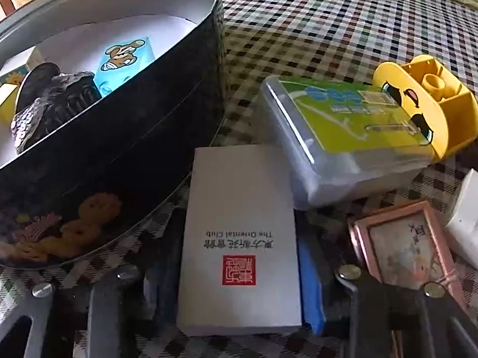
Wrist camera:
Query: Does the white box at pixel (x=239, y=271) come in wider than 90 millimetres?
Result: Nope
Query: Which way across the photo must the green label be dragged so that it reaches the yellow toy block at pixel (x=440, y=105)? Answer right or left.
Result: right
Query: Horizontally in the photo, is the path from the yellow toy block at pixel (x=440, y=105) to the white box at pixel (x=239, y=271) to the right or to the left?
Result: left
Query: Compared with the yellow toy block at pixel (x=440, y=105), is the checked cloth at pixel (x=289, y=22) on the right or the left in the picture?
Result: left
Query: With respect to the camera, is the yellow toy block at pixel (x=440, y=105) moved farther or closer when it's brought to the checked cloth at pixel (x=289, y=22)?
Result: farther
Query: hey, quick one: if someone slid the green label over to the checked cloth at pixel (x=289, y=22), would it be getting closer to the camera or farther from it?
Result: farther
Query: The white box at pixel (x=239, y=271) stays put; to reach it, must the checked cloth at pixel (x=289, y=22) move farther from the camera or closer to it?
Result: closer
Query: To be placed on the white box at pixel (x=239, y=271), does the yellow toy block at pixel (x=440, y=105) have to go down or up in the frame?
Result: down
